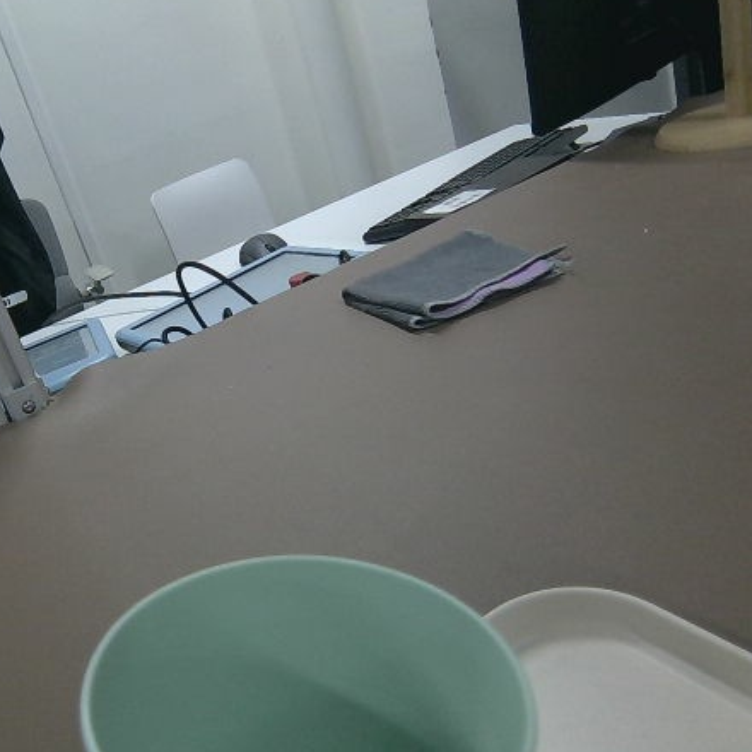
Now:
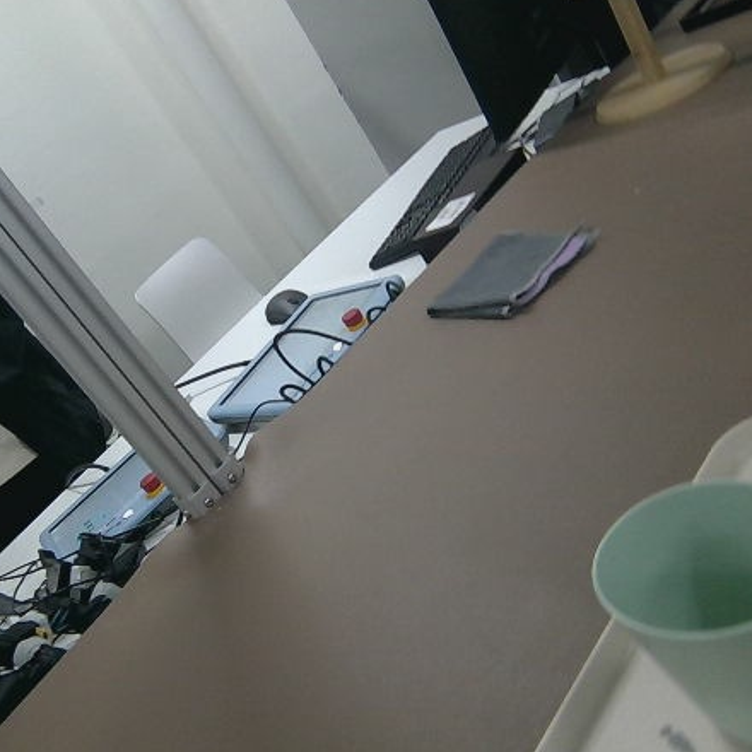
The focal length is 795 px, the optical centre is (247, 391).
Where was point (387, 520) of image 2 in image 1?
[117, 530]
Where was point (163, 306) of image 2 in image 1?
[173, 214]
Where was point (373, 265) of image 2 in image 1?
[367, 237]
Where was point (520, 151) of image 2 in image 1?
[567, 158]
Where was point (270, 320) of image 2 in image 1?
[241, 259]
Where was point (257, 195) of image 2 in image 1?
[319, 135]
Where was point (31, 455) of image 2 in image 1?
out of view
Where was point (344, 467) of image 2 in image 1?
[134, 442]
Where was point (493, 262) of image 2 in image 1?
[440, 259]
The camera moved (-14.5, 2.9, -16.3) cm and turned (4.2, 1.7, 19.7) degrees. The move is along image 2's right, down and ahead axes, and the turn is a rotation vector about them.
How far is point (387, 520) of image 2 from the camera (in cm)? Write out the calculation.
In image 1: (117, 530)
Lens distortion: small
Corrected for the turn = (117, 530) rotated by (-4.2, -1.7, -19.7) degrees = (156, 631)
Disparity in x = 156 - 387 = -231 px
Pixels from centre = 156 - 247 = -91 px
Depth = (focal length · move right - pixels from centre · move ahead) / disparity = (795 · (-14.5) - (-91) · (-16.3)) / (-231) = (-11527.5 - 1483.3) / (-231) = -13010.8 / (-231) = 56.3 cm
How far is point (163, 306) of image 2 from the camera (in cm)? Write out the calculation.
In image 1: (173, 214)
Lens distortion: small
Corrected for the turn = (173, 214) rotated by (-4.2, -1.7, -19.7) degrees = (105, 311)
Disparity in x = 105 - 163 = -58 px
Pixels from centre = 105 - 247 = -142 px
Depth = (focal length · move right - pixels from centre · move ahead) / disparity = (795 · (-14.5) - (-142) · (-16.3)) / (-58) = (-11527.5 - 2314.6) / (-58) = -13842.1 / (-58) = 238.7 cm
